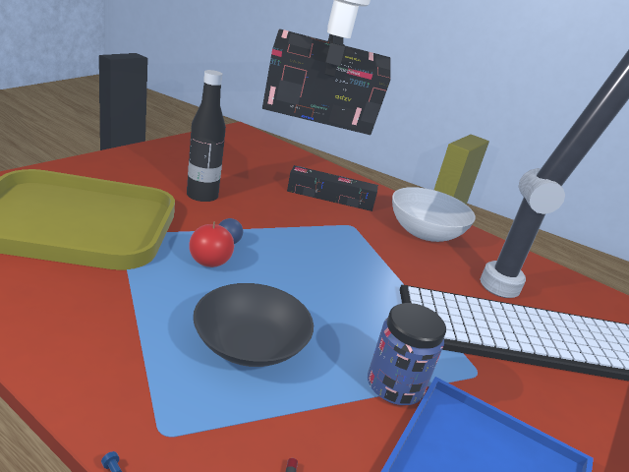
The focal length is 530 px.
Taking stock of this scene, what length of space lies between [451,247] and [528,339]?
28.0cm

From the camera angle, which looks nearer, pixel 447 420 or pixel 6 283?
pixel 447 420

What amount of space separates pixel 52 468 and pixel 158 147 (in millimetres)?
875

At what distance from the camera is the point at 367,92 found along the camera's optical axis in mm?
734

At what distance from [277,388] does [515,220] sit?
18.81 inches

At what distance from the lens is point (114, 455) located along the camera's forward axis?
499mm

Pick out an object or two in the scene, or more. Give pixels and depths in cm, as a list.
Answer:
- keyboard (528, 333): 78.7 cm
- box (321, 91): 74.0 cm
- bottle (206, 143): 93.6 cm
- bowl (432, 212): 109.5 cm

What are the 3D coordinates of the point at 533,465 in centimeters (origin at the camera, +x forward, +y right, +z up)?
(59.4, 24.3, -25.5)

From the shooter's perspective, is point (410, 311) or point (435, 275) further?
point (435, 275)

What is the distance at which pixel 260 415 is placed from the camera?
23.17 inches

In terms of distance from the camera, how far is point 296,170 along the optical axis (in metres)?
1.086

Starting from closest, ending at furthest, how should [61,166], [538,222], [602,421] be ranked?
[602,421] → [538,222] → [61,166]

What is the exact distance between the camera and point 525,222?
841mm

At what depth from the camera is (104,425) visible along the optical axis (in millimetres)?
543

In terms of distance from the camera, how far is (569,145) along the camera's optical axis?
30.74 inches

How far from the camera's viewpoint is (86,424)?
54.0 centimetres

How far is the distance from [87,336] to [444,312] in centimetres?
49.0

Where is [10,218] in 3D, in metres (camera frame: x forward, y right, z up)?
(0.822, -0.468, 0.026)
